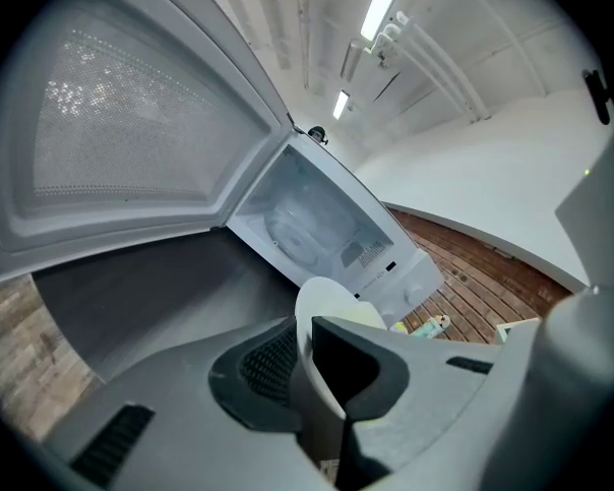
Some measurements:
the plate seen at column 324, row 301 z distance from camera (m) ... 0.14
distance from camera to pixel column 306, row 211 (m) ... 0.54
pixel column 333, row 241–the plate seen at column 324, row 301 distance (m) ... 0.43
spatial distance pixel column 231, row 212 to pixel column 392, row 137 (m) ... 3.94
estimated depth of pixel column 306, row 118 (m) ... 3.66
